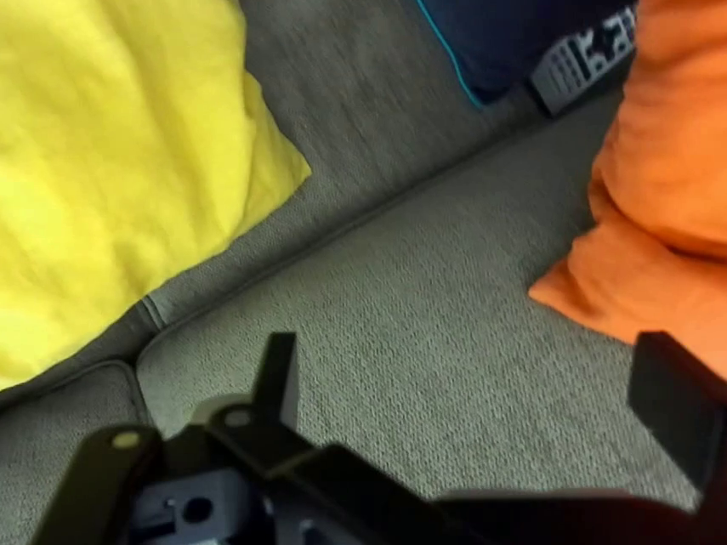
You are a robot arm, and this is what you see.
In the real scene, the surface at <120, 49> and the surface at <324, 393> are separated by 10 inches, point to point.
In the real scene, the surface at <659, 198> and the surface at <287, 93> are separated by 11 inches, point to point.
In the real scene, the surface at <468, 19> and the surface at <292, 252> are separated by 10 inches, point to point.
The distance between the lens and the surface at <292, 252> is 22 inches.
The surface at <468, 19> appears at a camera distance of 18 inches.
